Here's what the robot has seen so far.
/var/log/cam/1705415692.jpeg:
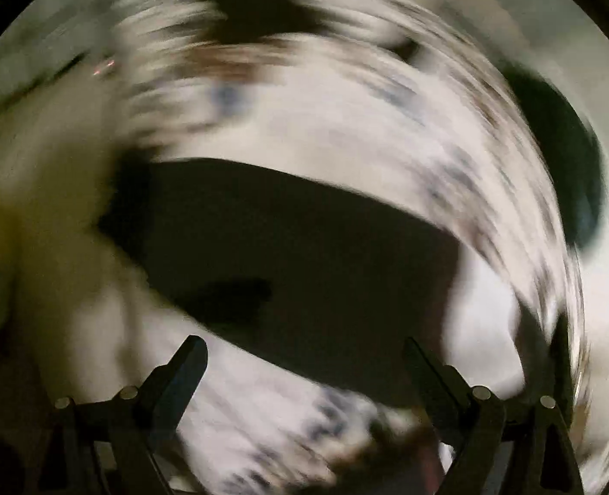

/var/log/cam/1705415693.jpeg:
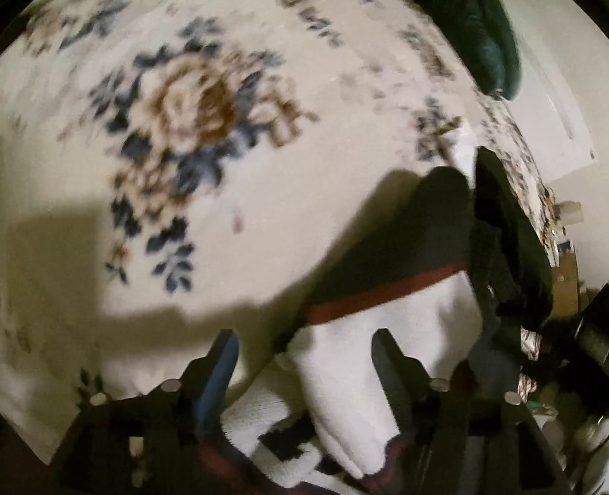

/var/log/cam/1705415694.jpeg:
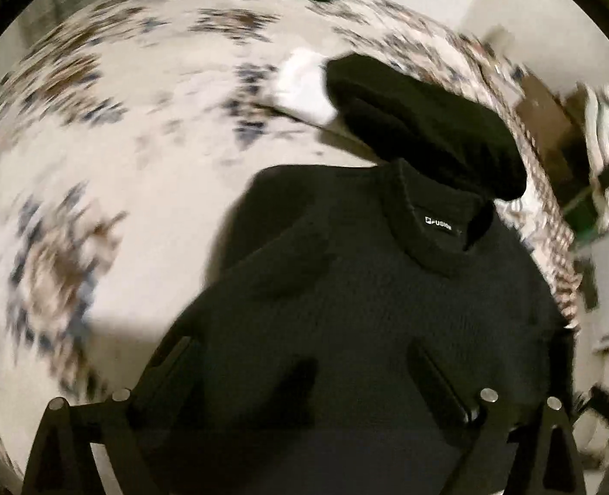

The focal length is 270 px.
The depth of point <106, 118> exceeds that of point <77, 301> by 8 cm.
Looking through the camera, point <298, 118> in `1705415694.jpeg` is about 30 cm away.
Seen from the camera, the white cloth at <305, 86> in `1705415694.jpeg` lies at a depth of 31 cm.
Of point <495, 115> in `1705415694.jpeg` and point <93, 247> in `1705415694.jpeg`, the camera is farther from point <495, 115> in `1705415694.jpeg`.
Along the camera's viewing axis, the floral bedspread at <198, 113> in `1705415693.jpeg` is 18 cm out.
